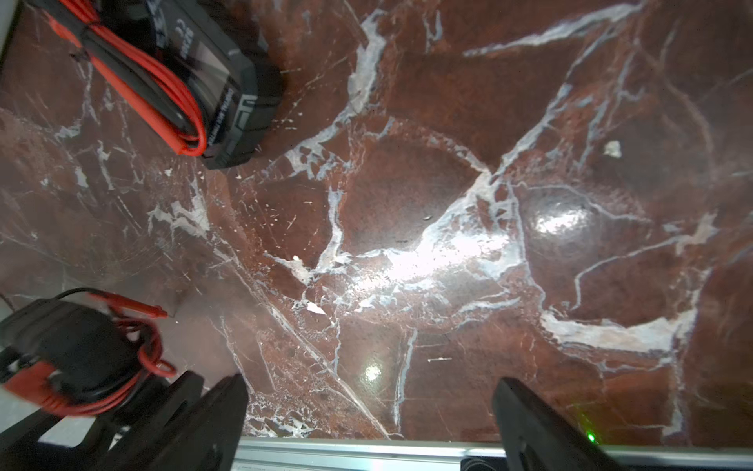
Operator: Is 10 centimeters more than the distance from the fingertips to the black multimeter at 186,31?
Robot: No.
